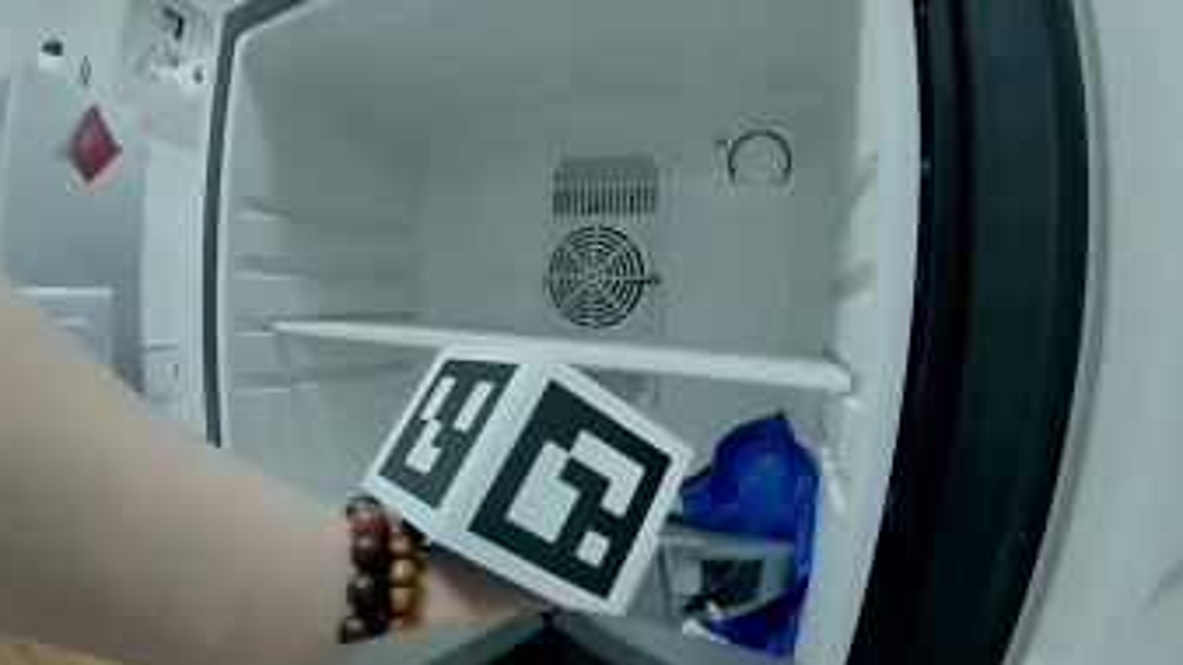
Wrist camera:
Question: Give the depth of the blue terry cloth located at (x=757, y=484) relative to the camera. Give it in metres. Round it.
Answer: Around 0.27 metres.

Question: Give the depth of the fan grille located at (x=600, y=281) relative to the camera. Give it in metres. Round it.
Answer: Around 0.41 metres.

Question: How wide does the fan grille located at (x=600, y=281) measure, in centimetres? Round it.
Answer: Around 8 centimetres.

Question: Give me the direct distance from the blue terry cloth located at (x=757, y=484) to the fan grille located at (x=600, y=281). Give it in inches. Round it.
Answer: Around 8 inches.

